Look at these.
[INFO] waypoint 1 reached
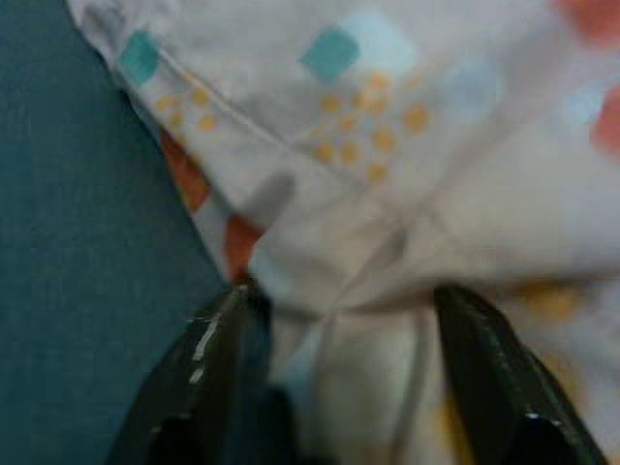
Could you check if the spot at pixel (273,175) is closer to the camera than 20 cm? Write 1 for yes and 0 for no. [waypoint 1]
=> 1
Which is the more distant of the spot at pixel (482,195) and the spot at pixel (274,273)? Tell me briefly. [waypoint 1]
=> It would be the spot at pixel (274,273).
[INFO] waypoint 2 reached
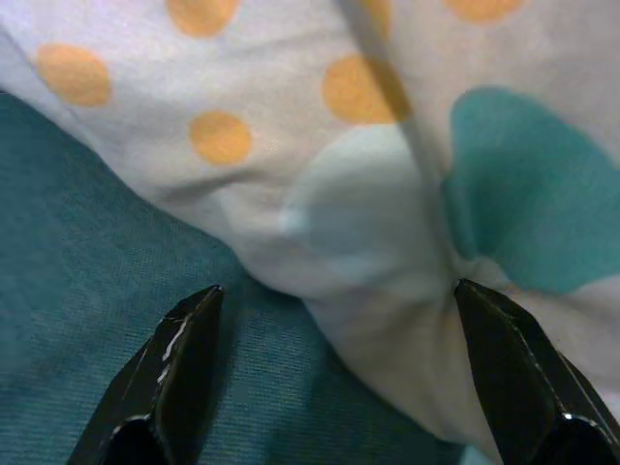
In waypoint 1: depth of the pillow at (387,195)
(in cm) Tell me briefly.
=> Somewhere near 10.1 cm.
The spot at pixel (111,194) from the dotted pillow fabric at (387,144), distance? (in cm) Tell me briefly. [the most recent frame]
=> About 7.8 cm apart.
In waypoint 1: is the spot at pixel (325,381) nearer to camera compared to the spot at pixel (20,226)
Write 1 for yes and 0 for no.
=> 1
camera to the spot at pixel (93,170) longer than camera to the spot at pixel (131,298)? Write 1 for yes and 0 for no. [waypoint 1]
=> 1
